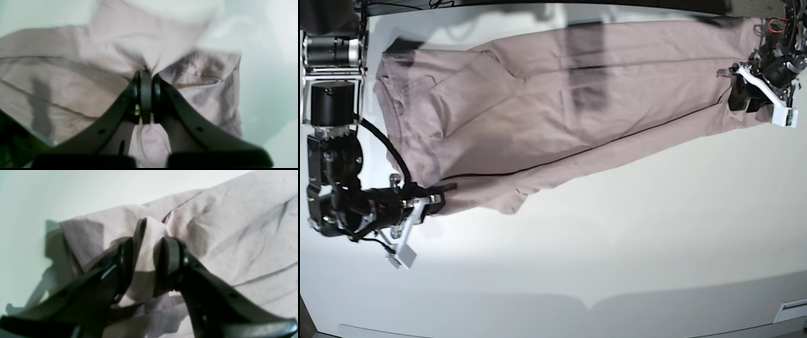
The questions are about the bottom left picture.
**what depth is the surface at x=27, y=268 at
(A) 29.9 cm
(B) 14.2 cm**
(B)

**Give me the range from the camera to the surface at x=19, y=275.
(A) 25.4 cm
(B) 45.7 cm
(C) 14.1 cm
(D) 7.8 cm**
(C)

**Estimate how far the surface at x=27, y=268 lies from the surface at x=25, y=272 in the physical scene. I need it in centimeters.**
0.5 cm

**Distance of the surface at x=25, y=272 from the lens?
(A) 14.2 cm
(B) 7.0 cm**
(A)

